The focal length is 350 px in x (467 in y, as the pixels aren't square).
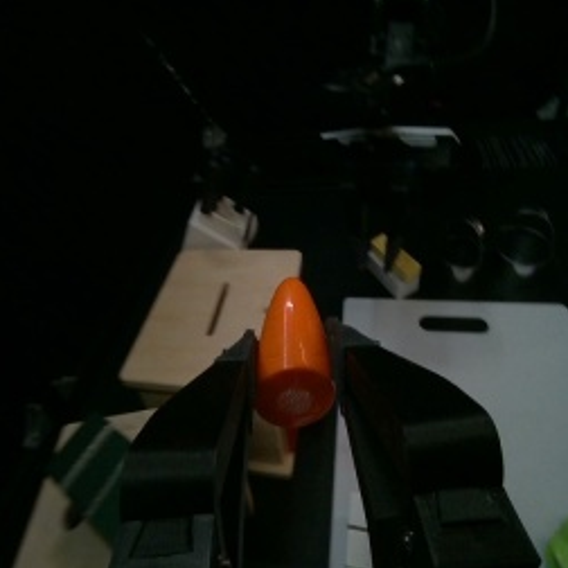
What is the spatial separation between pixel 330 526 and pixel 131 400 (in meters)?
0.272

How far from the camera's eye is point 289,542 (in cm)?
31.9

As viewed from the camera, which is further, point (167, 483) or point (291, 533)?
point (291, 533)

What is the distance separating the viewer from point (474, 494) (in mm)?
71

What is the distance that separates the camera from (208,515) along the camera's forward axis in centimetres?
7.0

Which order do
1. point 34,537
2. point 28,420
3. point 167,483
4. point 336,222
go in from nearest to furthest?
point 167,483 → point 34,537 → point 28,420 → point 336,222

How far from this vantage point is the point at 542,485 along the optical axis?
314 mm

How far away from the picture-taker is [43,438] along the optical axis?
443 mm

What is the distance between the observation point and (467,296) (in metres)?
0.457

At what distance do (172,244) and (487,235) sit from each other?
52.1 centimetres

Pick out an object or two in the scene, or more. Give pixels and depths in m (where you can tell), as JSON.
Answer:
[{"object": "white mat", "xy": [521, 393], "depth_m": 0.369}, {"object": "carrot", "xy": [294, 357]}]

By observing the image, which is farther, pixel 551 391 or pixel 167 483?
pixel 551 391

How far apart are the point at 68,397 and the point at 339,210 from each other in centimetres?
46.1

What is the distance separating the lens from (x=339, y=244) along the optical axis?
1.835 feet

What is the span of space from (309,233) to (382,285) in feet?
0.486

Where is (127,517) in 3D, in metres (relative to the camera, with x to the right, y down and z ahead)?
(-0.031, 0.035, 0.069)

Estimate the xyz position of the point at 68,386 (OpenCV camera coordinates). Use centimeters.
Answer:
(-29.5, 10.5, 48.0)

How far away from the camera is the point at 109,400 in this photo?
45.4 cm
